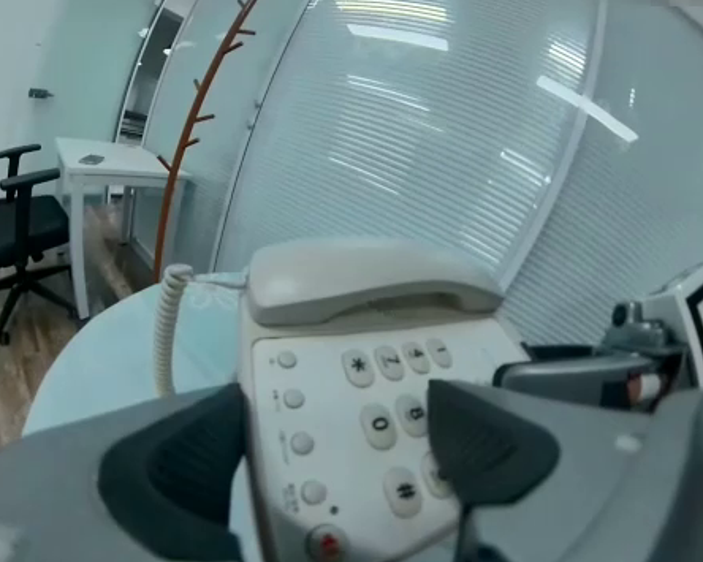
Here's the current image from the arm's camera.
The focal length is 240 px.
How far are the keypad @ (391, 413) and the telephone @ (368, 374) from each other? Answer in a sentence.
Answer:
Measured in 3D, the distance from the keypad @ (391, 413) to the telephone @ (368, 374) is 1.9 cm.
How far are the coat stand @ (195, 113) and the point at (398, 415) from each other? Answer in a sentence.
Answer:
Measured in 3D, the distance from the coat stand @ (195, 113) to the point at (398, 415) is 109.6 cm.
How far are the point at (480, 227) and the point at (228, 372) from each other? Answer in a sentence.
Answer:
Measured in 3D, the distance from the point at (480, 227) to the point at (228, 372) is 73.4 cm.
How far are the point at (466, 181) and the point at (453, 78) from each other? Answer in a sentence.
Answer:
Measured in 3D, the distance from the point at (466, 181) to the point at (453, 78) is 33.7 cm.
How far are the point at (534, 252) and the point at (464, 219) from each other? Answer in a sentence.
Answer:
Measured in 3D, the distance from the point at (534, 252) to the point at (464, 219) is 23.4 cm.
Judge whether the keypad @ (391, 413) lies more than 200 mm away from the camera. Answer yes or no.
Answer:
No
